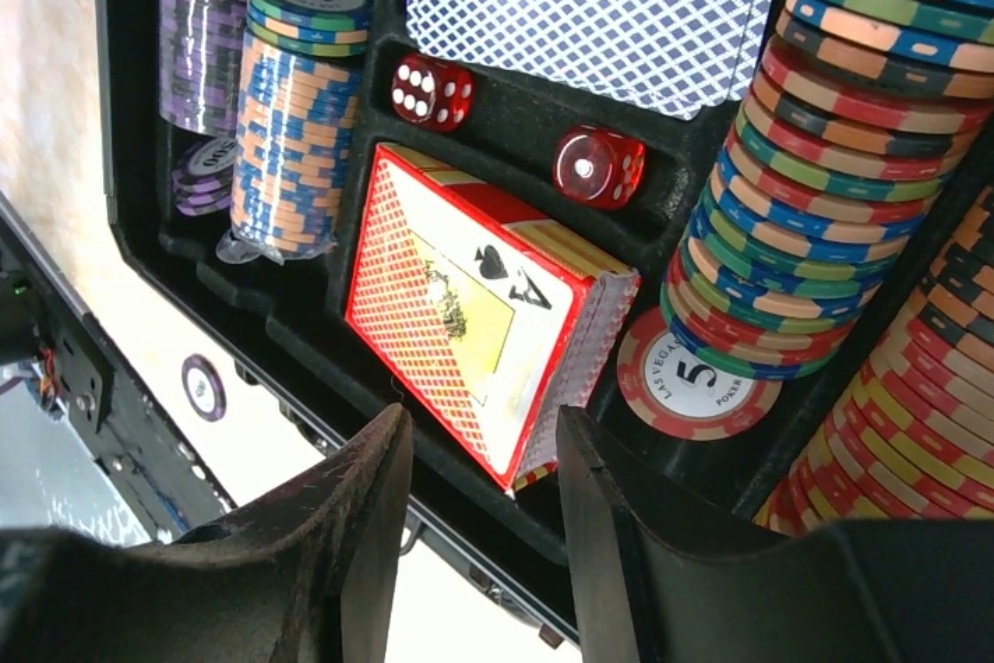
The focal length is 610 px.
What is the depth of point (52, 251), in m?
0.423
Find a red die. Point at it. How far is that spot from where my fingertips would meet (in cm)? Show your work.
Where the fingertips would meet: at (486, 415), depth ~ 14.9 cm
Red die: at (599, 154), depth ~ 14.7 cm
Ahead = object depth - fingertip depth = 14.7 - 14.9 = -0.2 cm
Right of the fingertips ~ 2.7 cm
Down from the fingertips ~ -6.4 cm
Straight-line distance = sqrt(ahead**2 + right**2 + down**2) = sqrt((-0.2)**2 + 2.7**2 + (-6.4)**2) = 6.9 cm
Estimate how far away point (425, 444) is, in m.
0.187
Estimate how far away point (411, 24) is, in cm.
16.7
